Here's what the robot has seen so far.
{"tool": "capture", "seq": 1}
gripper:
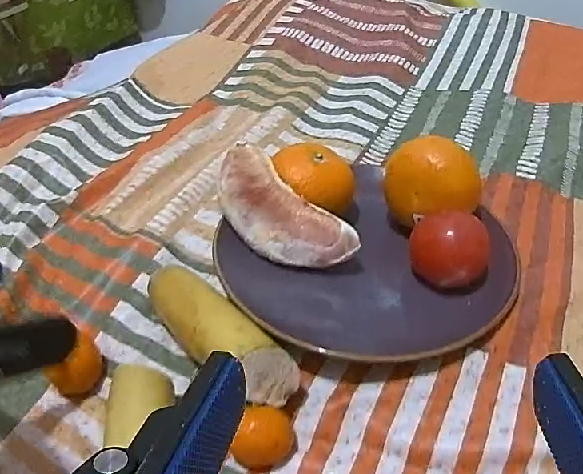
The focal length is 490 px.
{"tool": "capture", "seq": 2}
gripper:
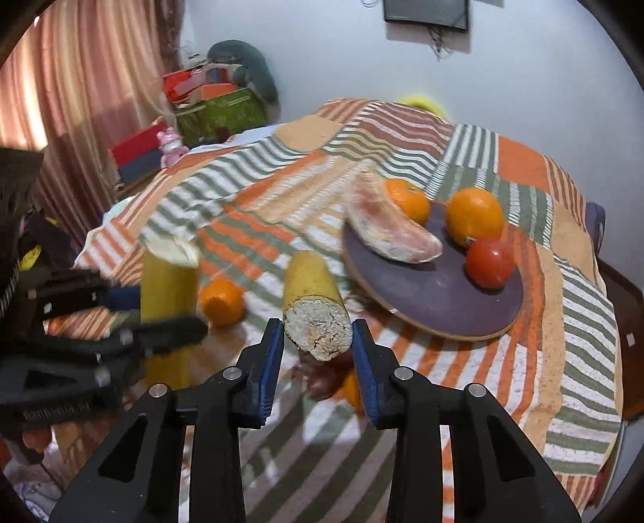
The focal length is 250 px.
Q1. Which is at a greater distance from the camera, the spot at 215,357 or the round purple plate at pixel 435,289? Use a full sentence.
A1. Ranking the spot at 215,357 and the round purple plate at pixel 435,289 by depth, the farther comes out as the round purple plate at pixel 435,289.

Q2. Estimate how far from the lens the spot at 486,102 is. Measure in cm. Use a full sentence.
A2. The z-distance from the camera to the spot at 486,102 is 76.8 centimetres.

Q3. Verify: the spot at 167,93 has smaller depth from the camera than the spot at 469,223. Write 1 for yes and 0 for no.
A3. 0

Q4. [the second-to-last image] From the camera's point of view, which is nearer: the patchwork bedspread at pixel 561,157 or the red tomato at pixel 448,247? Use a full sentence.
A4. In the depth comparison of the patchwork bedspread at pixel 561,157 and the red tomato at pixel 448,247, the closer one is the red tomato.

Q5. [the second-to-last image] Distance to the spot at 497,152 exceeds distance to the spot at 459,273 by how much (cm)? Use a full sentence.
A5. The difference in camera distance, the spot at 497,152 minus the spot at 459,273, is 12.2 centimetres.

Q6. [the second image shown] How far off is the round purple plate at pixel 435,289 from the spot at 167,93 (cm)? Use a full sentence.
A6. The Euclidean distance from the spot at 167,93 to the round purple plate at pixel 435,289 measures 178.5 centimetres.

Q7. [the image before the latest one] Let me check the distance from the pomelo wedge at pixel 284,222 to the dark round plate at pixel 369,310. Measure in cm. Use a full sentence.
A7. distance from the pomelo wedge at pixel 284,222 to the dark round plate at pixel 369,310 is roughly 7.4 centimetres

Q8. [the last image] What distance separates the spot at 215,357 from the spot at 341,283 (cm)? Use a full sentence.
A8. The estimated distance from the spot at 341,283 to the spot at 215,357 is 12.0 centimetres.

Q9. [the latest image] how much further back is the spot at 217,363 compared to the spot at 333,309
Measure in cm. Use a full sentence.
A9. Along the optical axis, the spot at 217,363 lies beyond the spot at 333,309 by 5.7 centimetres.

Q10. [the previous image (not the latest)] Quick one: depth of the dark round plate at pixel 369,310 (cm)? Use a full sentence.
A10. Seen from the camera, the dark round plate at pixel 369,310 lies at a depth of 28.3 centimetres.

